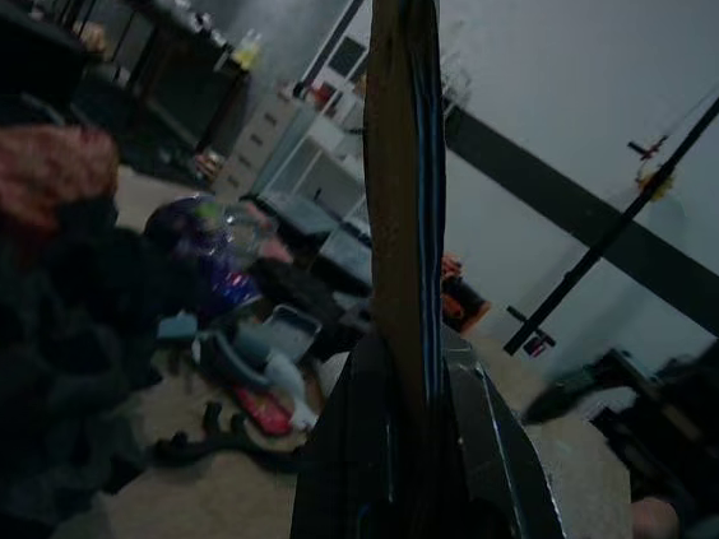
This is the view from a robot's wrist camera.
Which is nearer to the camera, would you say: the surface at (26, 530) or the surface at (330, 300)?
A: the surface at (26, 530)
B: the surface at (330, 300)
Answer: A: the surface at (26, 530)
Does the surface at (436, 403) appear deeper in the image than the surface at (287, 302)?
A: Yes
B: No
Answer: B: No
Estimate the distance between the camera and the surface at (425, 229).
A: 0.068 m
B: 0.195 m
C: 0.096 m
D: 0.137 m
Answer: A: 0.068 m
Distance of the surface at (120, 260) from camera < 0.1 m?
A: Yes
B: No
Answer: B: No
